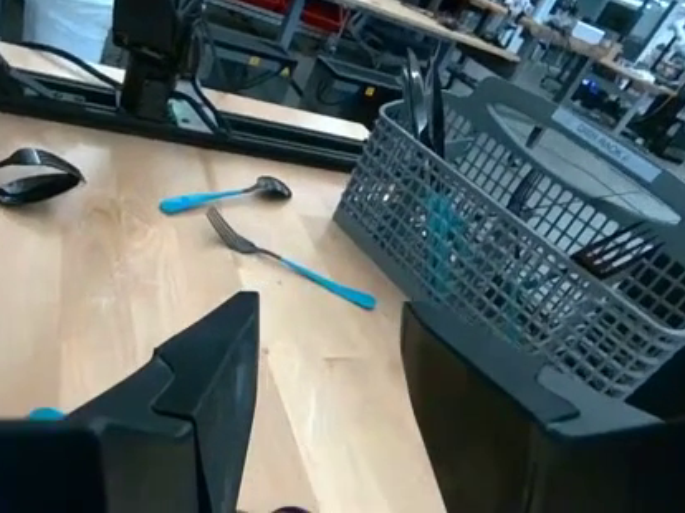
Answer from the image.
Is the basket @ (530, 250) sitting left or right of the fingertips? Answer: Right
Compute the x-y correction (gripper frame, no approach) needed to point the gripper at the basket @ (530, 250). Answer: 18.2 cm right, then 11.7 cm down
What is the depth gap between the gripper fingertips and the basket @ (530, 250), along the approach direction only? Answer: 28.8 cm
